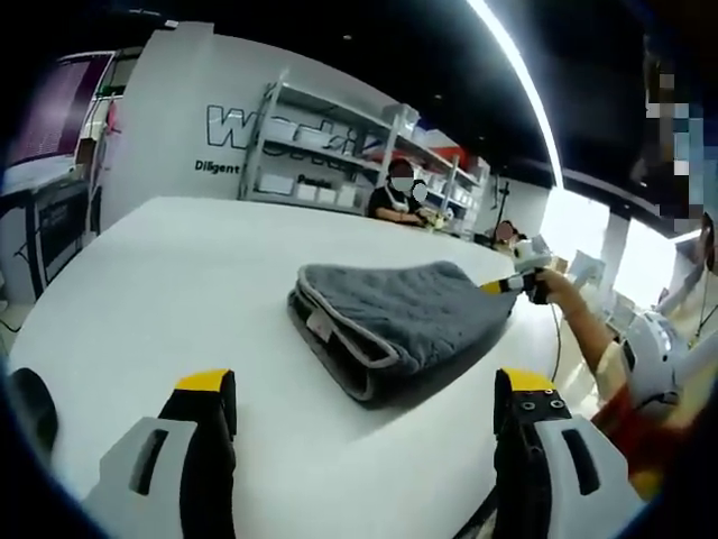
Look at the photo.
The actual distance between pixel 211,143 and pixel 217,190 is close to 1.8 ft.
Relative to the camera, pixel 211,143 sits at a depth of 6.2 ft.
Pixel 467,179 lies at roughly 13.4 ft from the camera.
How much farther pixel 425,155 is than pixel 228,115 from the camera: 4.6 ft.
Comparing how far pixel 432,193 and pixel 217,190 are from the camera, the farther is pixel 432,193.
The actual distance between pixel 228,115 and pixel 467,179 is close to 13.5 ft.
